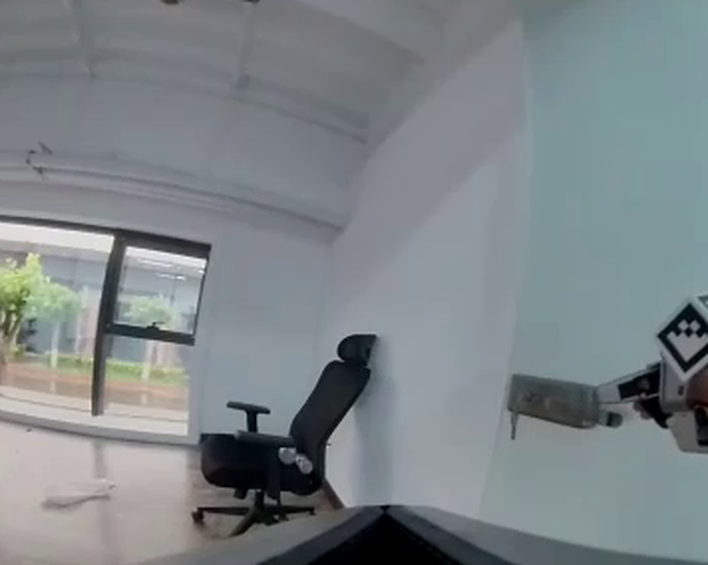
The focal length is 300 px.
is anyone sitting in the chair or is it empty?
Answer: empty
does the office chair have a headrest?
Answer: Yes, it has a headrest.
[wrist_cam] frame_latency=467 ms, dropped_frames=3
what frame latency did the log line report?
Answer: The log reports a frame latency of 467 ms.
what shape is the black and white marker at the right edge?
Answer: square, tilted like a diamond
which one is more distant pixel (402, 390) or the spot at (557, 404)
Answer in a sentence.
Answer: Of pixel (402, 390) and the spot at (557, 404), the one sitting further away is pixel (402, 390).
